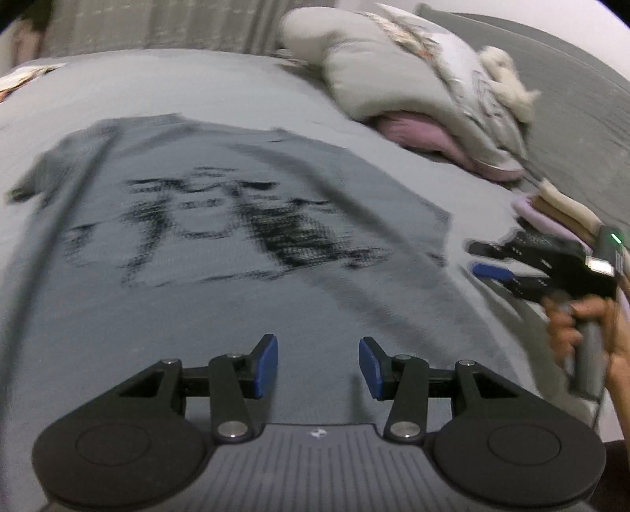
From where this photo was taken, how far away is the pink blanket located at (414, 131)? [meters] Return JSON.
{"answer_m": 0.572}
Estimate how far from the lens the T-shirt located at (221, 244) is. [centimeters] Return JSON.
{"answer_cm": 22.4}
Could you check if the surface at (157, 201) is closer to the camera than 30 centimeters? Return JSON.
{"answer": true}
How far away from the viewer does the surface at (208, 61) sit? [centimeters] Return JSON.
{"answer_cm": 77.8}
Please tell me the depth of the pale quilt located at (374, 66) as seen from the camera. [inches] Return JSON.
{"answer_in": 22.4}
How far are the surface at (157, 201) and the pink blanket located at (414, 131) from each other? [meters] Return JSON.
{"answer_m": 0.552}
